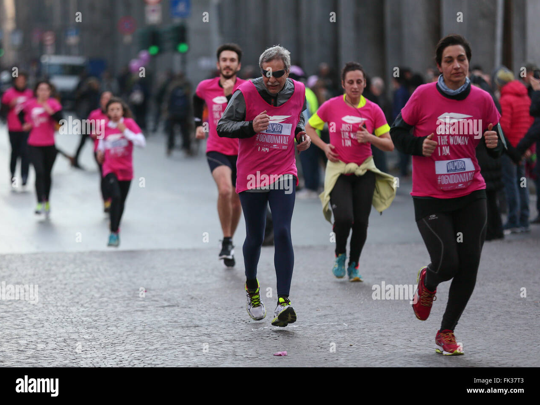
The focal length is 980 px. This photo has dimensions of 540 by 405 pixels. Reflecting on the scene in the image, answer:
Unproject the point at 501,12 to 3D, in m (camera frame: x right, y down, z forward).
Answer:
(3.76, -3.10, 15.90)

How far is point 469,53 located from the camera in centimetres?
563

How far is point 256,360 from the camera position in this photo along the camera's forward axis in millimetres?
5562

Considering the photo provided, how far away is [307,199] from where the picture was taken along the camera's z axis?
593 inches

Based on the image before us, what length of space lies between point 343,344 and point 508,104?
6.33 meters

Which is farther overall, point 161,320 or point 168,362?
point 161,320

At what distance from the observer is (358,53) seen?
2353cm

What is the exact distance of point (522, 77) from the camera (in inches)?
472

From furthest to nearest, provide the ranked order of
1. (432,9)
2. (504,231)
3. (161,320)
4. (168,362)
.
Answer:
1. (432,9)
2. (504,231)
3. (161,320)
4. (168,362)

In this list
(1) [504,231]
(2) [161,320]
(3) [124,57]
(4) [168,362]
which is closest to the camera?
(4) [168,362]

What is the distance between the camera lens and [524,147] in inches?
423

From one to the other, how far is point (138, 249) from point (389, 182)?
3.23 metres

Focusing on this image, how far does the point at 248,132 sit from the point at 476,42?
12.1 metres

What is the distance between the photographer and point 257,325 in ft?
21.6

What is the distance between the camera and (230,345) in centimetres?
595

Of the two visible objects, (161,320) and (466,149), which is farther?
(161,320)

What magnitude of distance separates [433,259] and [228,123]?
1.70 metres

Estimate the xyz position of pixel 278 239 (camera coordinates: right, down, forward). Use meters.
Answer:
(0.06, 0.25, 6.50)

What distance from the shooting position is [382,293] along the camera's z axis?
7707 millimetres

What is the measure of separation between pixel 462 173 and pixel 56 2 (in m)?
73.1

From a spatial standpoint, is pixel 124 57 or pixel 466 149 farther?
pixel 124 57

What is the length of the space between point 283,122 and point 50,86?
25.7 ft

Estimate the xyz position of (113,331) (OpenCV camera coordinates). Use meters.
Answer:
(-1.03, 0.85, 6.43)
